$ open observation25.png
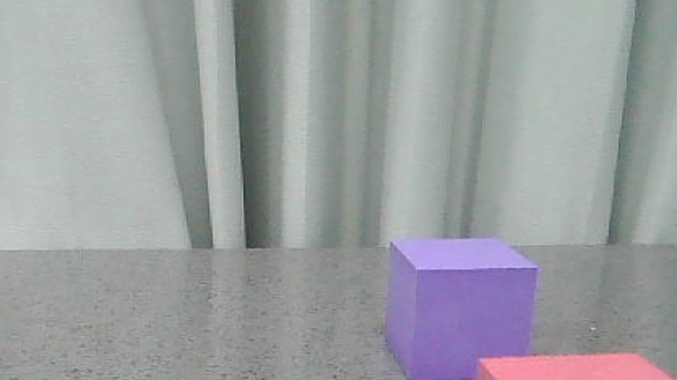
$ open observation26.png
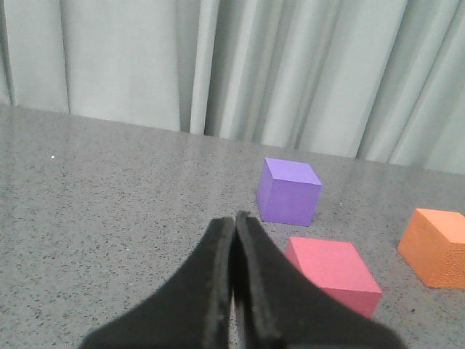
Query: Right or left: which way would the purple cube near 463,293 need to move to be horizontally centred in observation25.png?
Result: left
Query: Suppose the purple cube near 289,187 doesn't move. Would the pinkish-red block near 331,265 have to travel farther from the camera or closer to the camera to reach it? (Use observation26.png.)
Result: farther
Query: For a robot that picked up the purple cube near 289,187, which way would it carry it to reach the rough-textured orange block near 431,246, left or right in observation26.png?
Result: right
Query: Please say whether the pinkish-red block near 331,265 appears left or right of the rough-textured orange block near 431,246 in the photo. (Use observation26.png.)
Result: left
